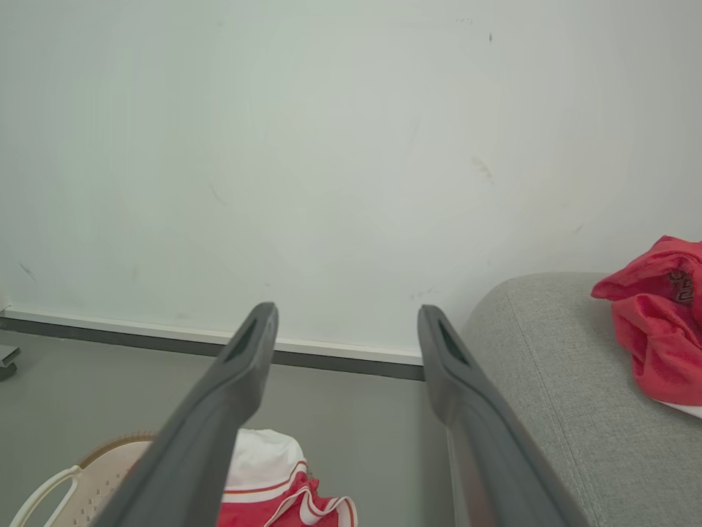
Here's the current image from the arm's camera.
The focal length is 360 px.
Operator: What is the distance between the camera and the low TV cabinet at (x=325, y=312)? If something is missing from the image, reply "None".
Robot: None
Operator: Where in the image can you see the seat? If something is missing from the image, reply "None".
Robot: (x=544, y=351)
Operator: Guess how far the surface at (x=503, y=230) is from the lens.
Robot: I'd say 22.5 in.
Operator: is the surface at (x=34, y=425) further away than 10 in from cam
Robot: Yes
